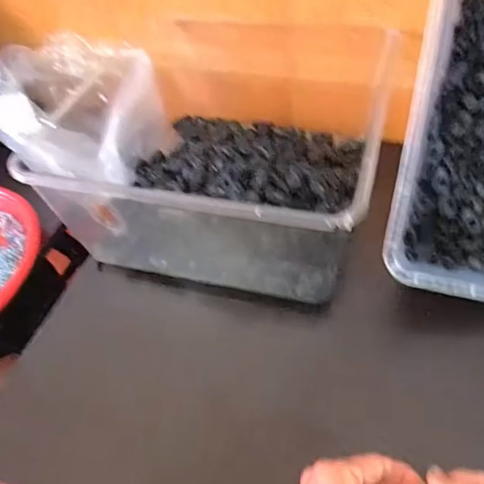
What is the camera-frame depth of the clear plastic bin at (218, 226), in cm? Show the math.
Edge pixels: (7, 162), (378, 162)
Actual size across the line of sight ~ 40.3 cm
Size in the image = 378 - 7 = 371 px
Focal length ~ 480 px
Distance from the camera = focal length * actual size / size in the image = 480 * 40.3 / 371 = 52.1 cm
